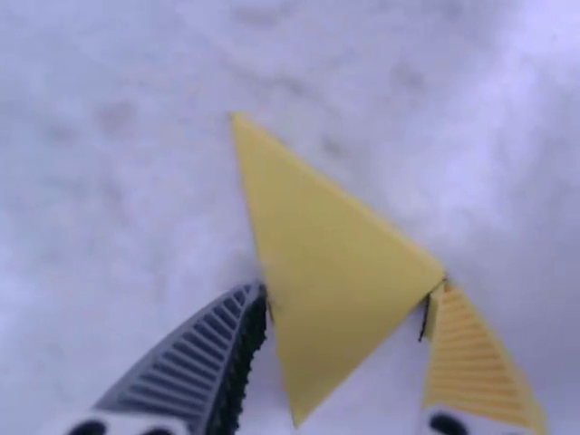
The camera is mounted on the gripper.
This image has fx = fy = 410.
Question: please estimate depth for the yellow triangle @ (x=334, y=273)
A rough figure will do.
Answer: 0.12 meters

Question: How far are the spot at pixel (x=126, y=184) and the yellow triangle @ (x=334, y=273) from each other? A rough figure will do.
Answer: 0.06 meters

Question: What is the distance between the camera and the spot at pixel (x=396, y=202)? A rough figure will do.
Answer: 0.11 meters

Question: How far is the spot at pixel (x=135, y=269) to the spot at pixel (x=135, y=320)? A rough figure will do.
Answer: 0.02 meters

Question: What's the distance from my viewpoint to the spot at pixel (x=351, y=347)? A rough figure will do.
Answer: 0.13 meters

Question: Find the depth of the spot at pixel (x=286, y=290). A rough figure will do.
Answer: 0.12 meters

Question: Answer this for the image: the spot at pixel (x=135, y=320) closer to the camera than the spot at pixel (x=115, y=131)?
Answer: no

